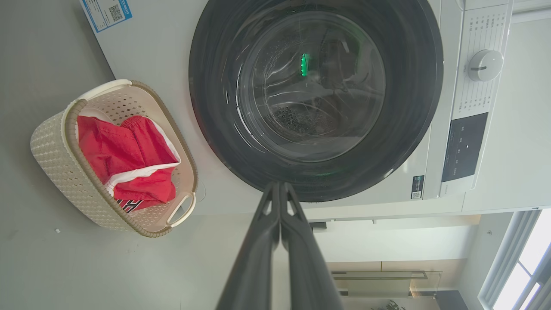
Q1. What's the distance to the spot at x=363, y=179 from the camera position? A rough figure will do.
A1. Approximately 41 centimeters.

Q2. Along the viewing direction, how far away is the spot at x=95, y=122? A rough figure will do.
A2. Approximately 32 centimeters.

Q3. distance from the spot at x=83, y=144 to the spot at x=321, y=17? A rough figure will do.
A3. Approximately 41 centimeters.

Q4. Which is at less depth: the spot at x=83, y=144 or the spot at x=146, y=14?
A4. The spot at x=83, y=144.

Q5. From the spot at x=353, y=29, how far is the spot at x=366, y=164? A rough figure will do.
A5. Approximately 24 centimeters.

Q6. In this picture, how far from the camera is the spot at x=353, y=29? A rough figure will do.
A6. Approximately 34 centimeters.

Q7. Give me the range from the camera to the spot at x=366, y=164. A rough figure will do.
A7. Approximately 40 centimeters.

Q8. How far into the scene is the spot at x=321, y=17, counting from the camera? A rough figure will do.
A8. Approximately 33 centimeters.

